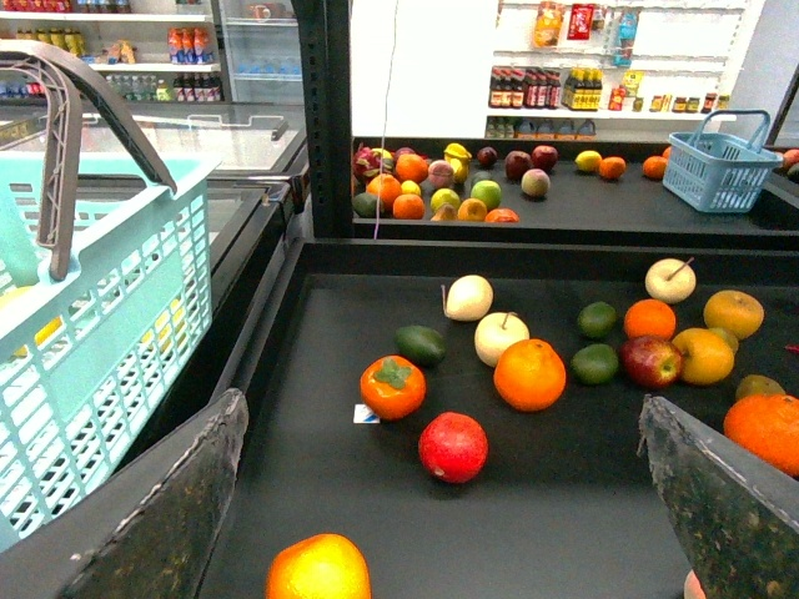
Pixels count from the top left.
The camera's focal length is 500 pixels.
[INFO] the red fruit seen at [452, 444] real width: 7.9 centimetres
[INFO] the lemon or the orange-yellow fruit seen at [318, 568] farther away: The lemon
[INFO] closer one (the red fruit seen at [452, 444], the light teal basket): The light teal basket
